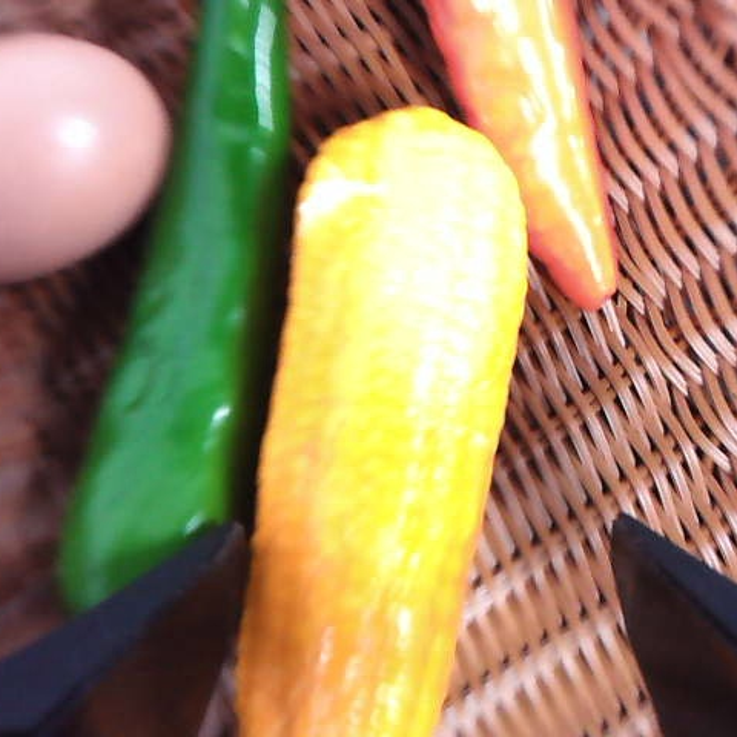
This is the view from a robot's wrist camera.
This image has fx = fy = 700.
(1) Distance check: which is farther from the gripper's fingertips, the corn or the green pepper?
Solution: the green pepper
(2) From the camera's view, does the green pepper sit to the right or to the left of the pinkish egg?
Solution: right
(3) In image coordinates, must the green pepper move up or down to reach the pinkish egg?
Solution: up
